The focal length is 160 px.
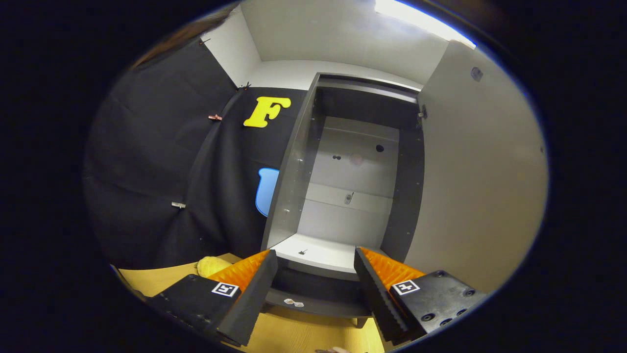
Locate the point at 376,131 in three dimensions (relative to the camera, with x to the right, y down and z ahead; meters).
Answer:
(0.288, -0.254, 0.652)

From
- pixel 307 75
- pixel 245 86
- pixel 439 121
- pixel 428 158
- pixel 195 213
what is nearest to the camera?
pixel 439 121

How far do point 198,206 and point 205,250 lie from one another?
318 millimetres

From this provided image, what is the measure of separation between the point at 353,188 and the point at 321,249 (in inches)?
11.79

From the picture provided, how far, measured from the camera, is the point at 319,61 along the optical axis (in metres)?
1.51

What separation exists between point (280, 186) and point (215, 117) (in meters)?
0.91

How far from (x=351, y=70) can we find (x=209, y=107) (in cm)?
168.8

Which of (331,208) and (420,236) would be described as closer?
(420,236)

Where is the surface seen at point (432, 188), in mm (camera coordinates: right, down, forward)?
(264, 20, 278)

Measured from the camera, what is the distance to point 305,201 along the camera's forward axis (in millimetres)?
619

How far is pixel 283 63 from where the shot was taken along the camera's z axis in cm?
151.6

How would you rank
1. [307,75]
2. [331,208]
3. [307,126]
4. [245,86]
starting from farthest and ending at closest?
1. [307,75]
2. [245,86]
3. [331,208]
4. [307,126]

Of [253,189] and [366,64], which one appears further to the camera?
[366,64]

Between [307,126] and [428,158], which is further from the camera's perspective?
[307,126]

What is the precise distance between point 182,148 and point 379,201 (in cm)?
106.6

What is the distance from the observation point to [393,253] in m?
0.40

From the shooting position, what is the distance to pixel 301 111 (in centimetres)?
37.4

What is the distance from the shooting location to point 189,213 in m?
0.71

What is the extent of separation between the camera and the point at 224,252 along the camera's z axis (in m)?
0.72

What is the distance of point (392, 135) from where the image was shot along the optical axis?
64.0cm

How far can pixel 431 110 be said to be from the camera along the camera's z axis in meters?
0.29

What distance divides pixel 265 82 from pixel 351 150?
5.134 ft

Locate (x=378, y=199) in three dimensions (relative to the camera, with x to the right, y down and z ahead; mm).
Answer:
(259, 87, 591)
